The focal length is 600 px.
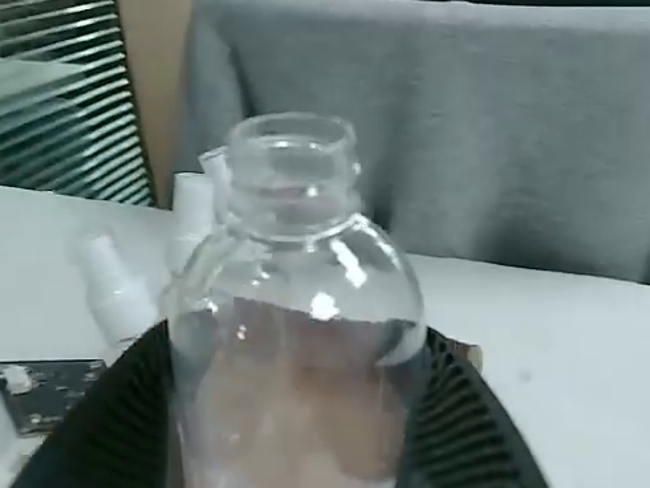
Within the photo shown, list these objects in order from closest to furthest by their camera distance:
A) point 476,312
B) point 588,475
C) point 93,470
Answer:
point 93,470 → point 588,475 → point 476,312

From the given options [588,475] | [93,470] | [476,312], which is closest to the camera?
[93,470]

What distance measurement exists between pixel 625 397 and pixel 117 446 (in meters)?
0.344

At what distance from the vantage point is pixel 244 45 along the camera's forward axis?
0.450m

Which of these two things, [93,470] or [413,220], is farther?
[413,220]

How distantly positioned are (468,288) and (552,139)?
0.411ft

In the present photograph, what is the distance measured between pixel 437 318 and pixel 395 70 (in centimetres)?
17.4

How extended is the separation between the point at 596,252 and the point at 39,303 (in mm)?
403

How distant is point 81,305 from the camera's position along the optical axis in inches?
16.90

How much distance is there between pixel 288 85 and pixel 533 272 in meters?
0.242

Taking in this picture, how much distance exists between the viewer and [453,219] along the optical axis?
445 millimetres

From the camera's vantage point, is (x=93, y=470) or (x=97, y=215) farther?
(x=97, y=215)

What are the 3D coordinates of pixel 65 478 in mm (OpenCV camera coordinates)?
(-37, 33, 84)

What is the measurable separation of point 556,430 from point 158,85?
0.856 m

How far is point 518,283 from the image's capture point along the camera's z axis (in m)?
0.470

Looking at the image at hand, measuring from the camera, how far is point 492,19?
383 millimetres

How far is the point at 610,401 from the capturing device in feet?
1.161

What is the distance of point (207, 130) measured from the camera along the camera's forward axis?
495 millimetres

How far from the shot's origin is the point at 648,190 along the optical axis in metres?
0.399

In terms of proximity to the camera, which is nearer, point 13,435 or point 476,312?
point 13,435

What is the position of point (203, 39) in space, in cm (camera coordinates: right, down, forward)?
(-9.3, -15.6, 46.0)

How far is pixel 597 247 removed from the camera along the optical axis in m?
0.430

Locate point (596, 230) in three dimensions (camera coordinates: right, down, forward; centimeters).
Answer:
(18.8, -0.9, 42.3)
